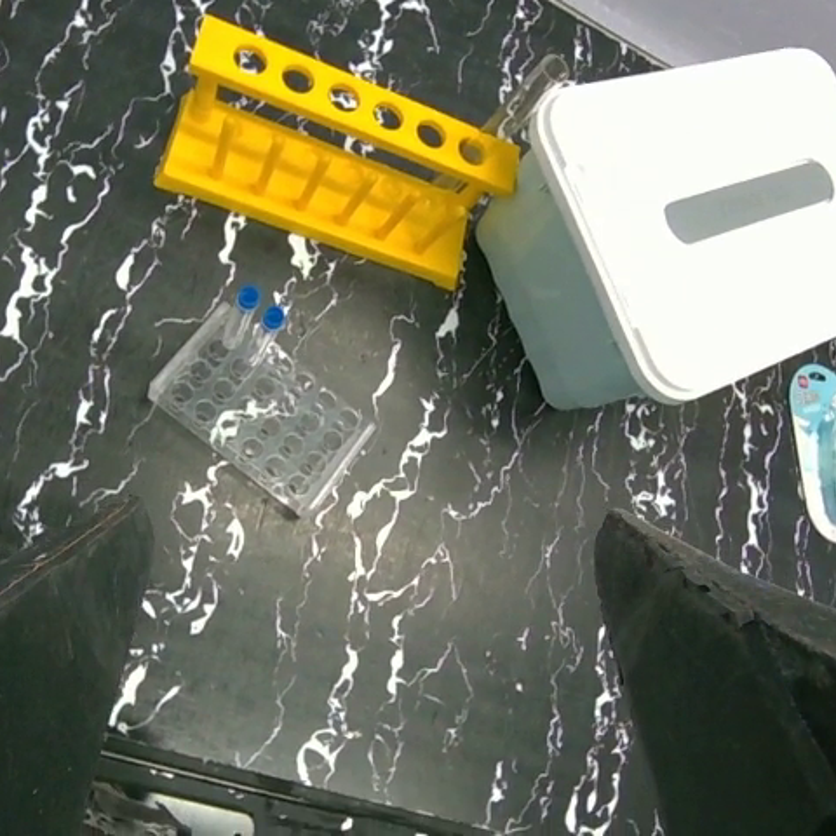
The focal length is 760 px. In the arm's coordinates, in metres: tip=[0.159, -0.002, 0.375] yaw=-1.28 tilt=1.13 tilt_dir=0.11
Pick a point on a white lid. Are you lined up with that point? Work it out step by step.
White lid: pixel (723, 300)
Where the gripper would land if lowered straight down: (174, 571)
Offset right in the picture ≈ 0.317 m
Offset up in the picture ≈ 0.170 m
Picture right, in the arm's axes = (cos(yaw), sin(yaw)) = (cos(-1.28), sin(-1.28)) = (0.287, -0.958)
Picture up, in the arm's axes = (-sin(yaw), cos(yaw)) = (0.958, 0.287)
Move = offset right * picture right + offset up * picture up = 0.317 * (0.287, -0.958) + 0.170 * (0.958, 0.287) = (0.254, -0.255) m
Goal = tip + move = (0.159, -0.002) + (0.254, -0.255) = (0.413, -0.257) m
Distance to move = sqrt(0.254^2 + (-0.255)^2) = 0.360 m
Lined up (within 0.02 m)? 0.360 >= 0.02, so no
